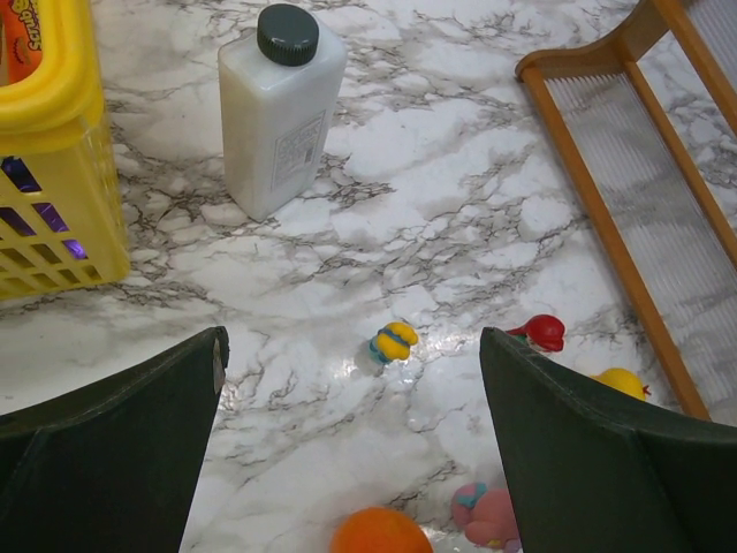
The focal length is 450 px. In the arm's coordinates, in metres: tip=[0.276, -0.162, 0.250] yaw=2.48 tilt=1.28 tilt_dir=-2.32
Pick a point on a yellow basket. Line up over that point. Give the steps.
Yellow basket: at (58, 207)
Where the gripper would land: (289, 416)
Gap right in the image ≈ -0.131 m
Gap up in the image ≈ 0.078 m
Image right, in the arm's axes = (cos(yaw), sin(yaw)) = (cos(2.48), sin(2.48)) = (-0.789, 0.614)
Image up, in the arm's axes = (-sin(yaw), cos(yaw)) = (-0.614, -0.789)
Move = gap right × image right + gap up × image up = -0.131 × (-0.789, 0.614) + 0.078 × (-0.614, -0.789) = (0.055, -0.142) m
New position = tip + move = (0.276, -0.162) + (0.055, -0.142) = (0.331, -0.304) m
Distance to move = √(0.055² + (-0.142)²) = 0.152 m
Lined up already (within 0.02 m)? 0.152 ≥ 0.02, so no
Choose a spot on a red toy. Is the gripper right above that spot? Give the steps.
Red toy: at (541, 332)
Where the gripper would land: (289, 416)
Gap right in the image ≈ 0.209 m
Gap up in the image ≈ 0.069 m
Image right, in the arm's axes = (cos(yaw), sin(yaw)) = (cos(2.48), sin(2.48)) = (-0.789, 0.614)
Image up, in the arm's axes = (-sin(yaw), cos(yaw)) = (-0.614, -0.789)
Move = gap right × image right + gap up × image up = 0.209 × (-0.789, 0.614) + 0.069 × (-0.614, -0.789) = (-0.207, 0.074) m
New position = tip + move = (0.276, -0.162) + (-0.207, 0.074) = (0.069, -0.088) m
Distance to move = √((-0.207)² + 0.074²) = 0.220 m
Lined up (within 0.02 m)? 0.220 ≥ 0.02, so no
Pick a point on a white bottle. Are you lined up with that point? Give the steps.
White bottle: at (279, 110)
Where the gripper would land: (289, 416)
Gap right in the image ≈ -0.030 m
Gap up in the image ≈ 0.165 m
Image right, in the arm's axes = (cos(yaw), sin(yaw)) = (cos(2.48), sin(2.48)) = (-0.789, 0.614)
Image up, in the arm's axes = (-sin(yaw), cos(yaw)) = (-0.614, -0.789)
Move = gap right × image right + gap up × image up = -0.030 × (-0.789, 0.614) + 0.165 × (-0.614, -0.789) = (-0.078, -0.149) m
New position = tip + move = (0.276, -0.162) + (-0.078, -0.149) = (0.198, -0.311) m
Distance to move = √((-0.078)² + (-0.149)²) = 0.168 m
Lined up (within 0.02 m)? 0.168 ≥ 0.02, so no
